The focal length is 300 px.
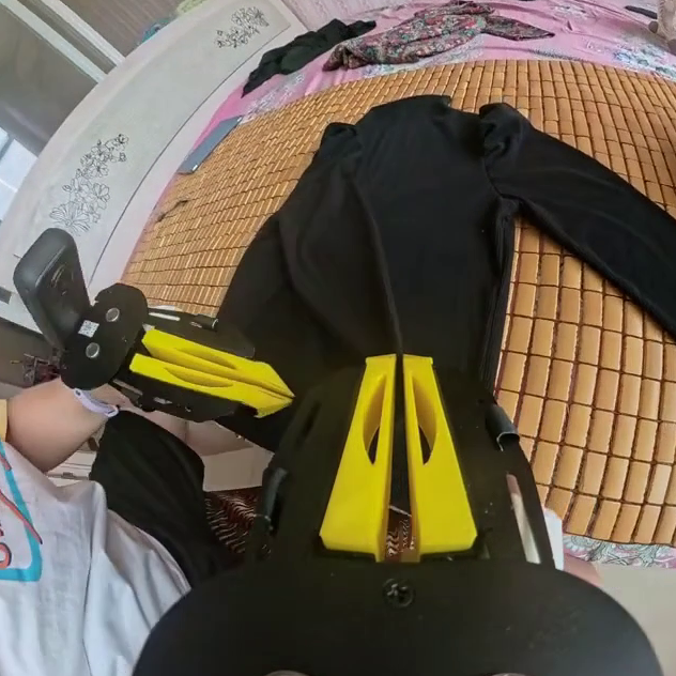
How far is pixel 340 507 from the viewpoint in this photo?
62 millimetres

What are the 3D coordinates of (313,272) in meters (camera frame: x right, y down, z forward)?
(-0.034, -0.089, 0.409)

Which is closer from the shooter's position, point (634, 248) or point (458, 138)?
point (634, 248)

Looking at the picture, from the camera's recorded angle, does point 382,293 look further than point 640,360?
Yes

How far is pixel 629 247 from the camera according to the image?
0.212 metres

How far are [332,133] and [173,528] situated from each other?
711mm

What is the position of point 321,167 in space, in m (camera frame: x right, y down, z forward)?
(-0.040, -0.306, 0.499)

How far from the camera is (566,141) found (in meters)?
0.298

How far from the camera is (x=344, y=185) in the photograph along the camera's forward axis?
45.0cm

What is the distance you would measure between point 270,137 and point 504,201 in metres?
0.691

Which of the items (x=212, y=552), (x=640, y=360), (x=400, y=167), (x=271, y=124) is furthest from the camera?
(x=271, y=124)

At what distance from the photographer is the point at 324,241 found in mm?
421

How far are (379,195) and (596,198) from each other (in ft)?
0.970

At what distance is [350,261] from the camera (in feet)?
1.269

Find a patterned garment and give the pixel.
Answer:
(431, 31)

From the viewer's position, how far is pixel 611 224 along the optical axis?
9.04 inches

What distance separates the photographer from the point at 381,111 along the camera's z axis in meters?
0.497

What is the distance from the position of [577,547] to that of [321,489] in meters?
0.300
